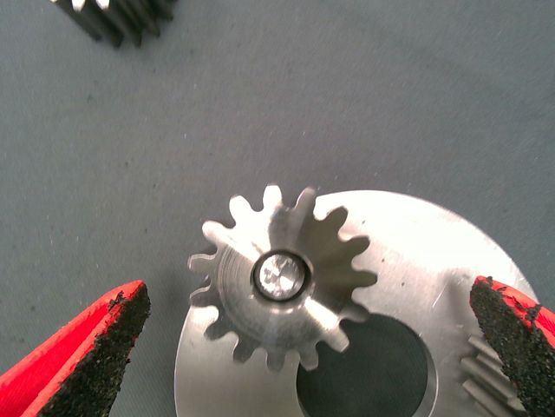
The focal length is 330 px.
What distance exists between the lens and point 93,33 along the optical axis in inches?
4.79

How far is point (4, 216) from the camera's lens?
0.126 metres

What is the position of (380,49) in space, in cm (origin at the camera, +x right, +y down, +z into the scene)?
(3.7, -5.9, 12.7)

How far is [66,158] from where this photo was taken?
0.413 feet

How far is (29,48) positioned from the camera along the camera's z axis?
0.415ft

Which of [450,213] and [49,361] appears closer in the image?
[49,361]

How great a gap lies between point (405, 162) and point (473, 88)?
0.039m

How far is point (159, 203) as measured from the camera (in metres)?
0.126

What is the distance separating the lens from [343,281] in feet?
0.286

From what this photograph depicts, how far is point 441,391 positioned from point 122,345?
0.350 ft

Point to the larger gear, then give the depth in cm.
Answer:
[283,275], 9.2 cm

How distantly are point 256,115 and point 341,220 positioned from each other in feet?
0.198

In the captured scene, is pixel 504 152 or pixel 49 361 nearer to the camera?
pixel 49 361

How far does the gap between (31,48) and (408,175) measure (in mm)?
152

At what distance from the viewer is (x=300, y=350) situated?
0.087 m

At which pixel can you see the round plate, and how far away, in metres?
(426, 261), 0.118 metres

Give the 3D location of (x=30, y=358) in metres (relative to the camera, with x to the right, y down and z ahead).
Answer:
(-0.048, 0.029, 0.063)

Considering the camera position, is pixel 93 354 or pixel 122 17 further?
pixel 122 17

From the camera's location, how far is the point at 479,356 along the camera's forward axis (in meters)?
0.114
